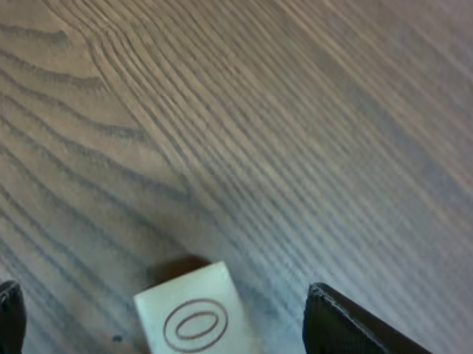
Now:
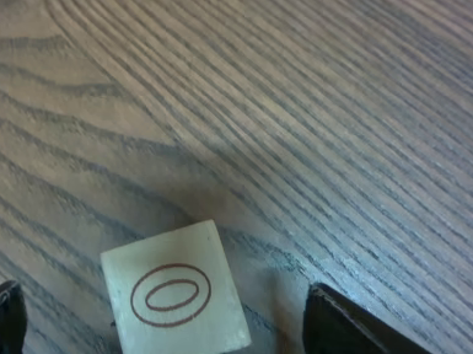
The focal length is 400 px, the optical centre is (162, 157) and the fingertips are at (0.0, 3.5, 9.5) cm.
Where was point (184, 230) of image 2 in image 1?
[203, 272]
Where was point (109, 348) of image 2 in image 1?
out of view
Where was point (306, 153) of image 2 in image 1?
[293, 216]
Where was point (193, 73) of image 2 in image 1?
[209, 132]
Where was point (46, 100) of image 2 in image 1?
[79, 133]
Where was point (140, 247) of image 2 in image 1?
[169, 287]
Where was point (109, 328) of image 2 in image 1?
[111, 342]
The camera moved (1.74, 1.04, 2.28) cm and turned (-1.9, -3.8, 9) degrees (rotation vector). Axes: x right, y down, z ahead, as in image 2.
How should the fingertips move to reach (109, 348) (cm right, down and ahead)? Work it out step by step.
In image 1: out of view, so can't triangulate
Depth: about 12.1 cm
Right of the camera = (x - centre x) * depth / focal length = (109 - 162) * 12.1 / 400 = -1.6 cm
Down from the camera = (y - centre y) * depth / focal length = (348 - 157) * 12.1 / 400 = 5.8 cm
Offset = (right, down, depth) - fingertips = (-1.6, 5.8, 12.1) - (0.0, 3.5, 9.5) = (-1.6, 2.3, 2.6) cm
Between the fingers? no
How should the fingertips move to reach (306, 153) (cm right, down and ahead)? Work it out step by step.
In image 1: (293, 216)
Lens distortion: small
With the camera's turn undone = (293, 216) rotated by (1.9, 3.8, -9) degrees = (329, 180)
Disparity in y = 180 - 153 = 27 px
Pixels from centre = 180 - 157 = 23 px
Depth = (focal length * move down - pixels from centre * move ahead) / disparity = (400 * 1.04 - 23 * 2.28) / 27 = (416 - 52.44) / 27 = 363.56 / 27 = 13.5 cm
Right of the camera = (x - centre x) * depth / focal length = (306 - 162) * 13.5 / 400 = 4.9 cm
Down from the camera = (y - centre y) * depth / focal length = (153 - 157) * 13.5 / 400 = -0.1 cm
Offset = (right, down, depth) - fingertips = (4.9, -0.1, 13.5) - (0.0, 3.5, 9.5) = (4.9, -3.6, 4.0) cm
Between the fingers? no
